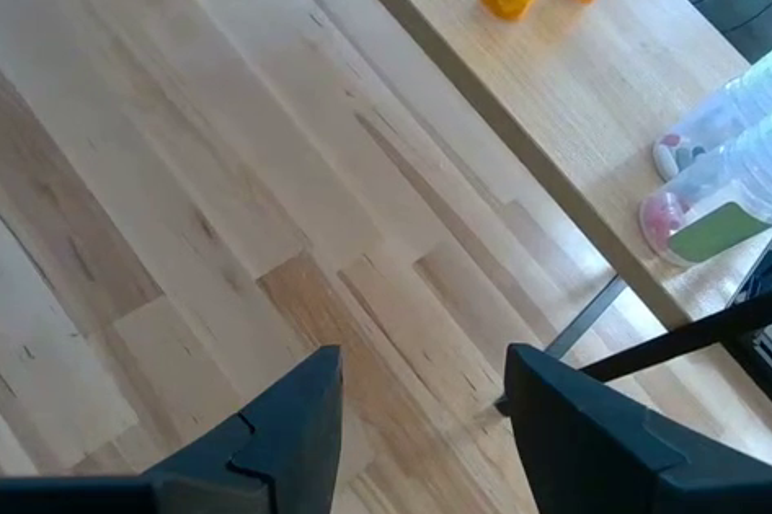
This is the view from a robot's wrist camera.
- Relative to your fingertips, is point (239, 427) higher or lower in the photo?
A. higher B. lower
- B
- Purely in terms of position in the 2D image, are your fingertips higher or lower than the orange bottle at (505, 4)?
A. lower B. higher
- A
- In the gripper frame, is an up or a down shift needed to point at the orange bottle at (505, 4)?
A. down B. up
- B
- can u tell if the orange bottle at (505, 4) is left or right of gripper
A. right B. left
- A
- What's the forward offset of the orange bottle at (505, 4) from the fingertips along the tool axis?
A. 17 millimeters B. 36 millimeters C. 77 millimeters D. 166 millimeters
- D
